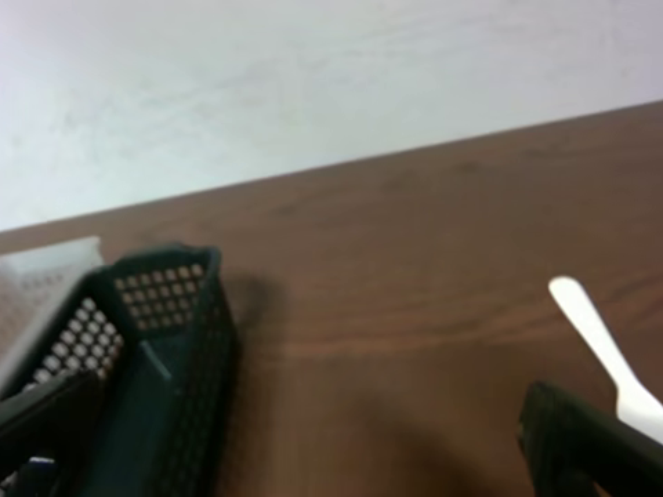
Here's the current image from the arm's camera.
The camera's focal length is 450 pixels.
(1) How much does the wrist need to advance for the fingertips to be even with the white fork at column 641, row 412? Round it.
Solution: 5 in
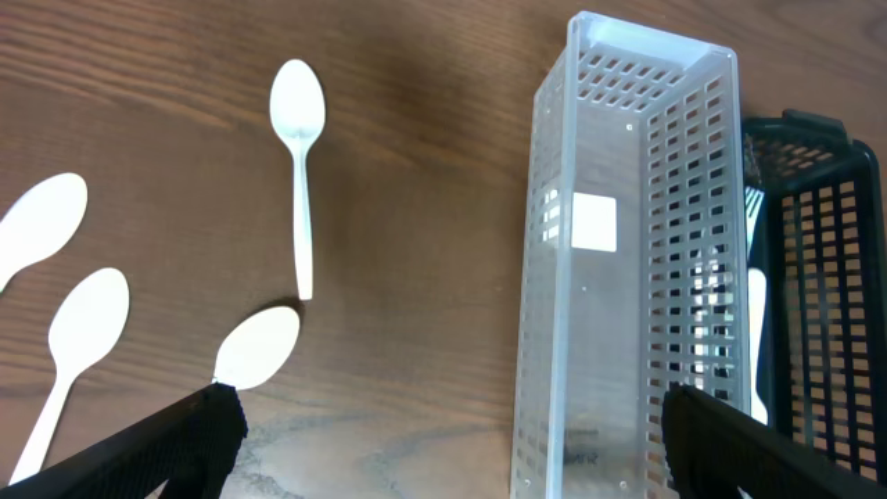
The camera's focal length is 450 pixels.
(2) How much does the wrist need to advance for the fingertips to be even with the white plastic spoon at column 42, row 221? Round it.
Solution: 7 in
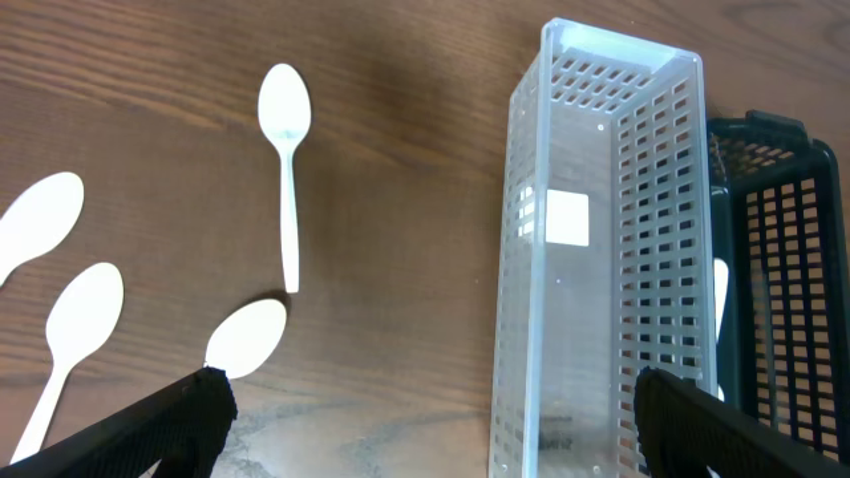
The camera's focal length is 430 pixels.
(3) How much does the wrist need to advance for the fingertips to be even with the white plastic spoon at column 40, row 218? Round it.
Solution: 7 in
